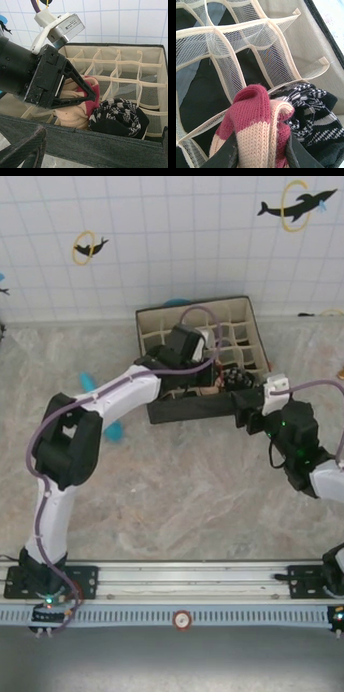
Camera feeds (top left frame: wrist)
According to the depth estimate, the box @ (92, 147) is 193 mm from the camera.
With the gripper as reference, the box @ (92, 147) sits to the left.
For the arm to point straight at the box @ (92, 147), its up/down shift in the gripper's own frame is 92 mm down.
